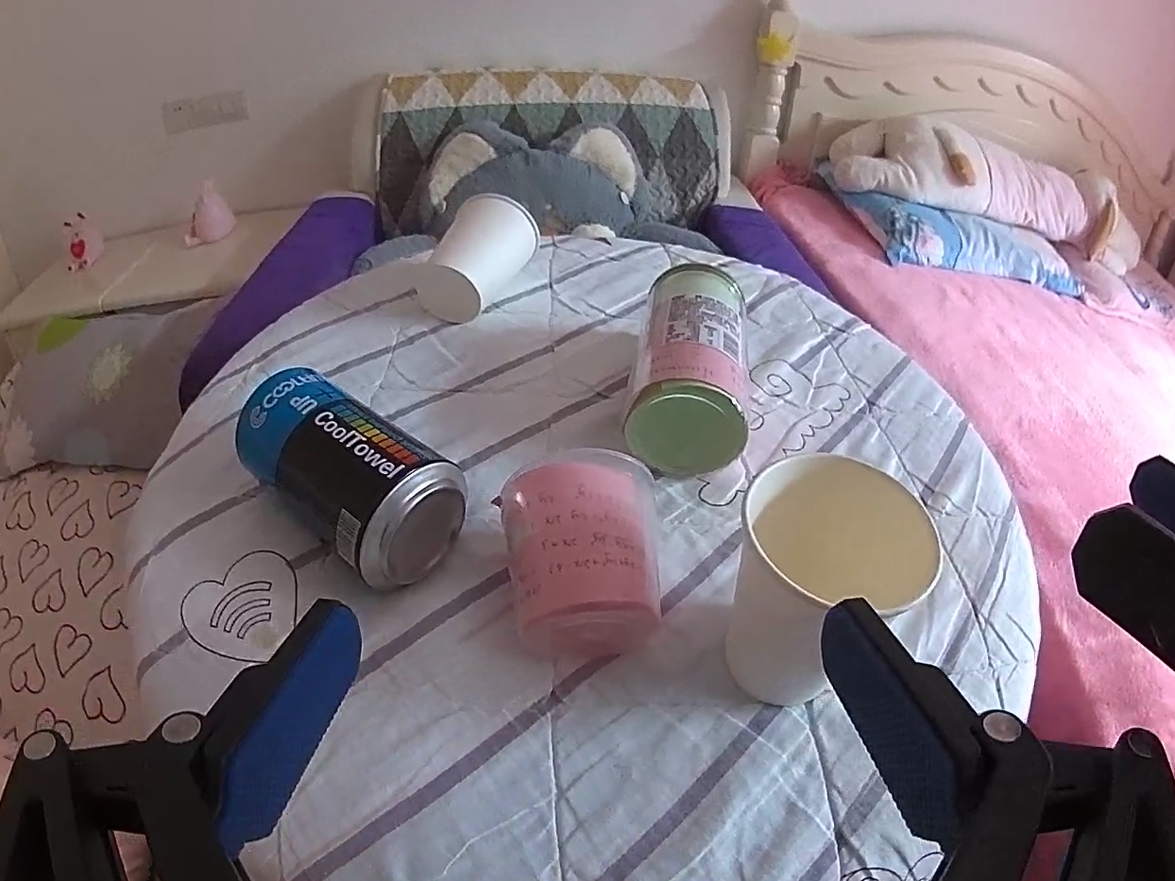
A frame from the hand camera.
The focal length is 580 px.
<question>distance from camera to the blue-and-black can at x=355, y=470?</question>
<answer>About 224 mm.</answer>
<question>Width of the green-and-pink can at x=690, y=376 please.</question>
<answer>About 60 mm.</answer>
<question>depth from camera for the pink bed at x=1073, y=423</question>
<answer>About 631 mm.</answer>
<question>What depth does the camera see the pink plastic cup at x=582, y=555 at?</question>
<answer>About 211 mm.</answer>
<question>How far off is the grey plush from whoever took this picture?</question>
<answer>About 917 mm.</answer>
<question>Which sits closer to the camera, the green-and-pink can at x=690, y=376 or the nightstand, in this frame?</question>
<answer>The green-and-pink can.</answer>
